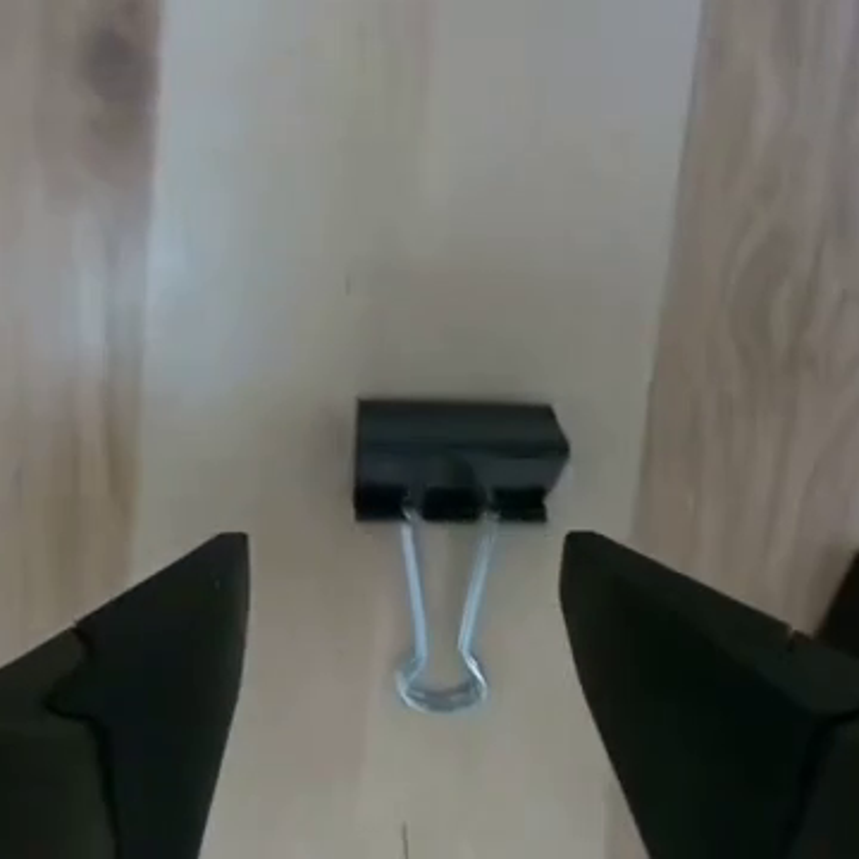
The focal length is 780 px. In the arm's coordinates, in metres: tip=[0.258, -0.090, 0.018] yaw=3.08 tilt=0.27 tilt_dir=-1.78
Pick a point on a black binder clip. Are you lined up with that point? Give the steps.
Black binder clip: at (459, 461)
Spot straight below the gripper: (390, 531)
Offset right in the image: about 0.010 m
Offset up in the image: about 0.014 m
Image right, in the arm's axes = (cos(yaw), sin(yaw)) = (cos(3.08), sin(3.08)) = (-0.998, 0.062)
Image up, in the arm's axes = (-sin(yaw), cos(yaw)) = (-0.062, -0.998)
Move = offset right * image right + offset up * image up = 0.010 * (-0.998, 0.062) + 0.014 * (-0.062, -0.998) = (-0.011, -0.013) m
Goal = tip + move = (0.258, -0.090) + (-0.011, -0.013) = (0.247, -0.103) m
Distance to move = sqrt((-0.011)^2 + (-0.013)^2) = 0.017 m
Lined up (within 0.02 m)? 0.017 < 0.02, so yes
